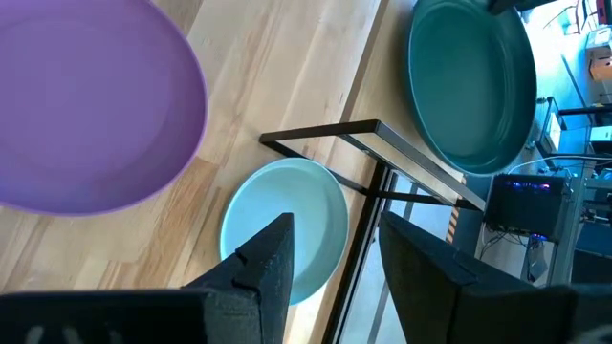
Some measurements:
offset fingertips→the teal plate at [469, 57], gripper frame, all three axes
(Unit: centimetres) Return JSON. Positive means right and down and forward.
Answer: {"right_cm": 16.0, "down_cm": -5.5, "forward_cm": 26.3}
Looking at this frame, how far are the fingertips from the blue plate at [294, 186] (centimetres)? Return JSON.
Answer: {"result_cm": 29.3}
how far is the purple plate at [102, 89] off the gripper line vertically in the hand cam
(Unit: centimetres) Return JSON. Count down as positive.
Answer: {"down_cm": -2.9}
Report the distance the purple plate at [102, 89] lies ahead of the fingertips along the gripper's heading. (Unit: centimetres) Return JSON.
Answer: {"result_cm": 18.5}
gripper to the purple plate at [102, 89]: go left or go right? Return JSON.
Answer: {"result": "left"}
